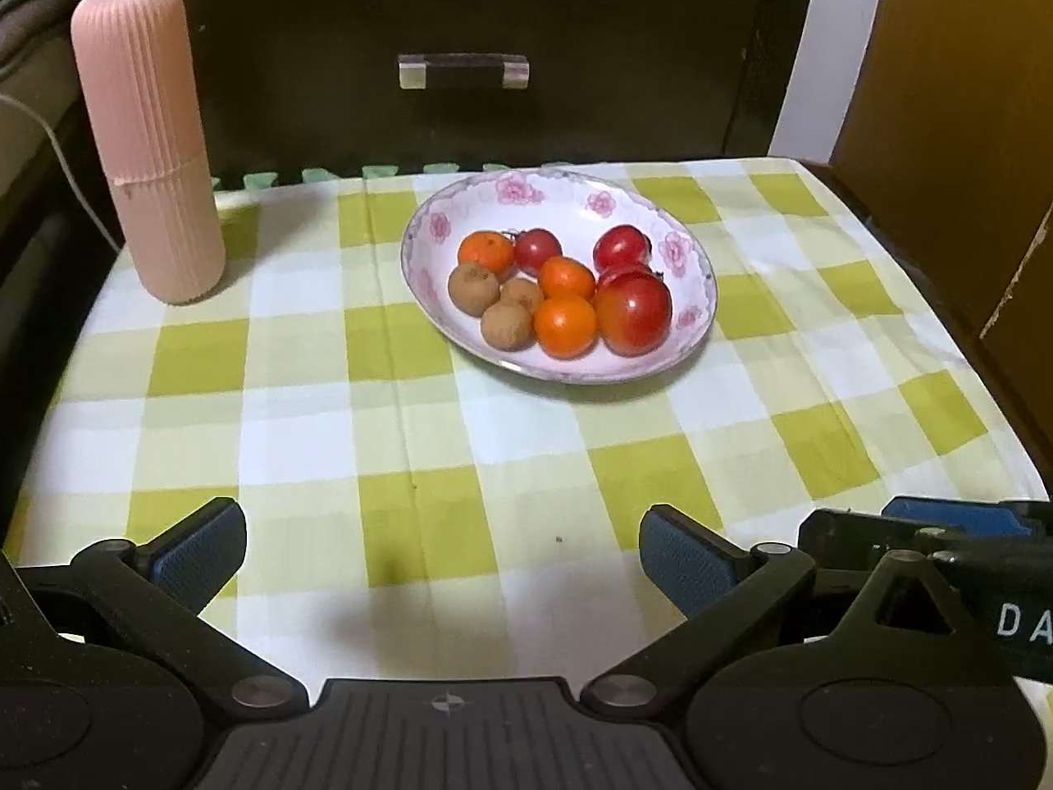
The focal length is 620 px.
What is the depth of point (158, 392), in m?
0.303
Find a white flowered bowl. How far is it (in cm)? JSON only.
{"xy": [578, 207], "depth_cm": 39.5}
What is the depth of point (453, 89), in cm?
40.8
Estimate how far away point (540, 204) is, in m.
0.397
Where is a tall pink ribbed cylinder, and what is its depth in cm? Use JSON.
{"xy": [127, 30], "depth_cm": 21.8}
